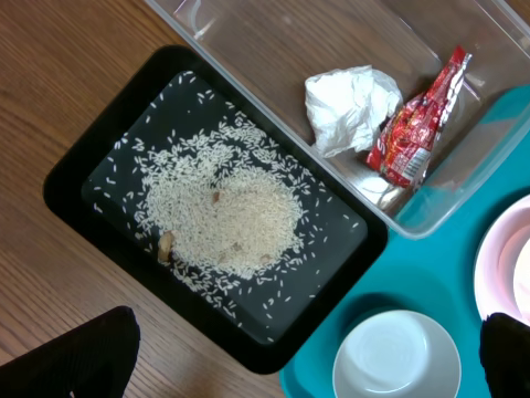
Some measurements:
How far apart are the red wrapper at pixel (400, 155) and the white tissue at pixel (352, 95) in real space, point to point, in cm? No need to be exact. 7
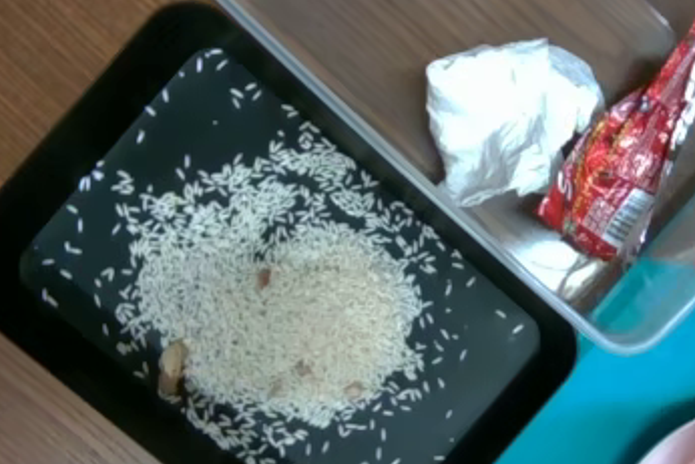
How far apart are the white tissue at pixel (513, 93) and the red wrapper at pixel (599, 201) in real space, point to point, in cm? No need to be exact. 7
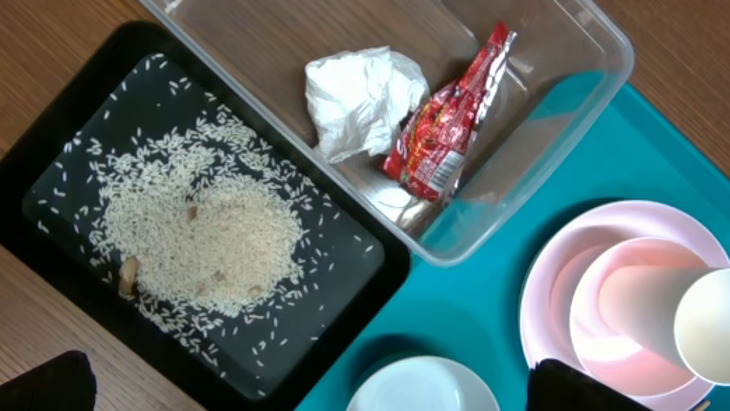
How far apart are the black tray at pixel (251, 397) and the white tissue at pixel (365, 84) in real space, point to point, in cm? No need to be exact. 26
